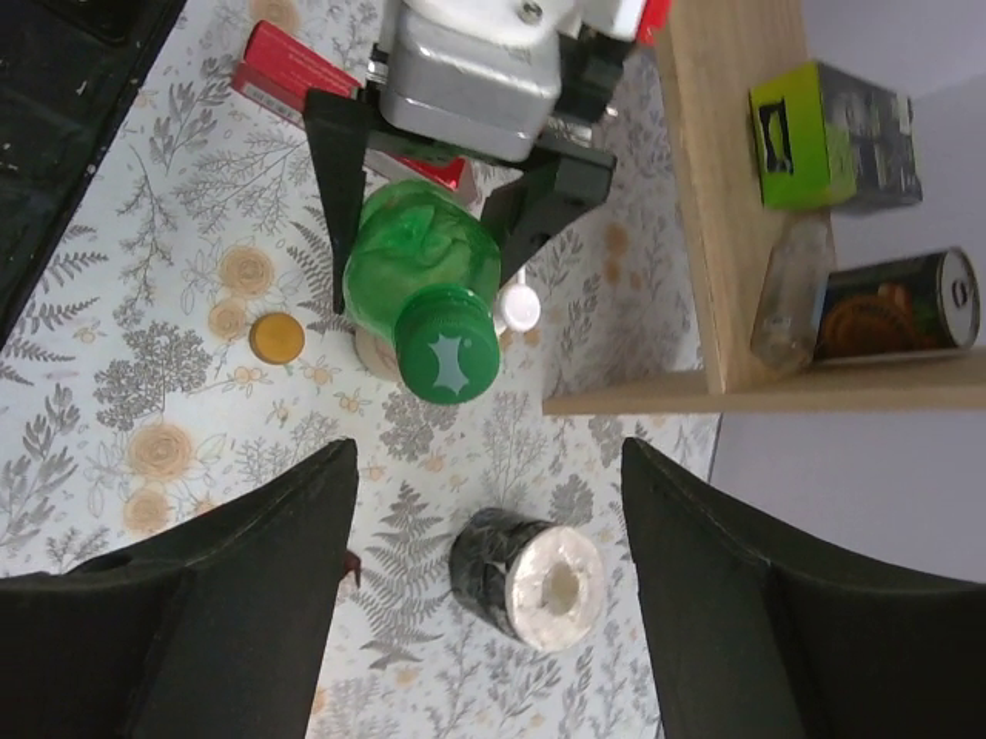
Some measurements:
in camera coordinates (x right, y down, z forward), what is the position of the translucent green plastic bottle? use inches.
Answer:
(-1.0, -1.5, 8.4)
